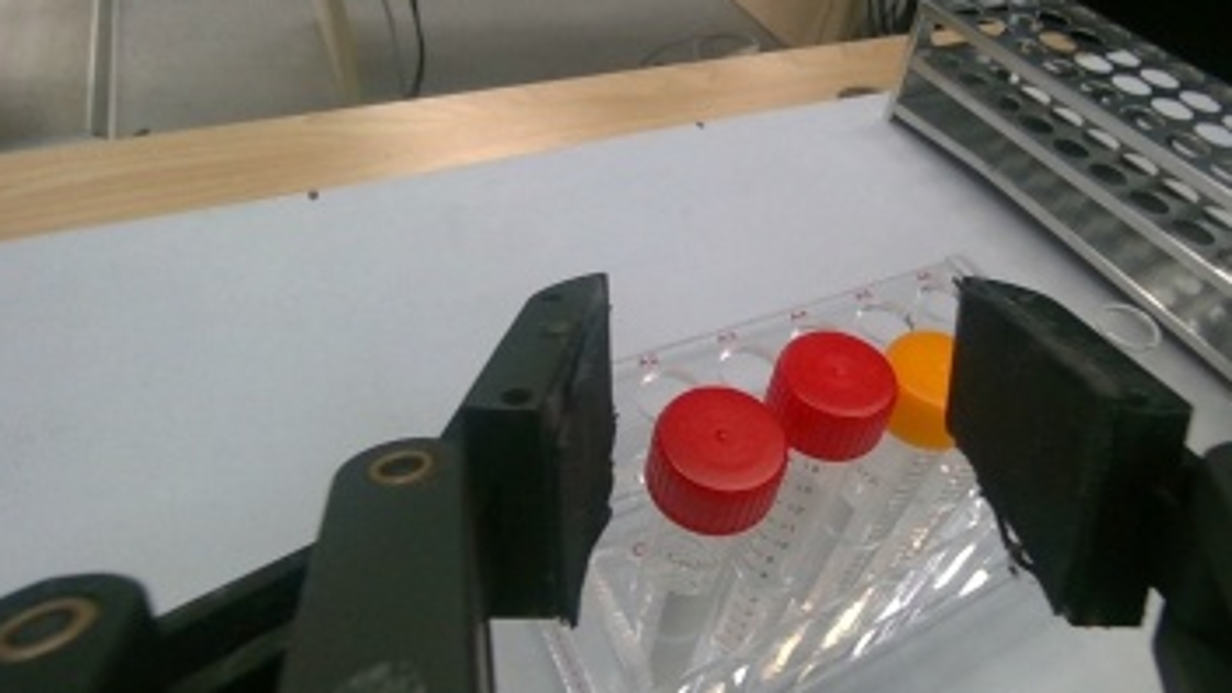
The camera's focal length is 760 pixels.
Operator: teleop here, will the red cap near (x=719, y=453) fit between the pads at 3.3 cm open?
[A] Yes [B] No
Robot: [A]
Operator: In this picture, how far from the camera is the red cap near (x=719, y=453)?
[A] 7.0 cm [B] 17.7 cm [C] 4.4 cm [D] 11.2 cm
Robot: [D]
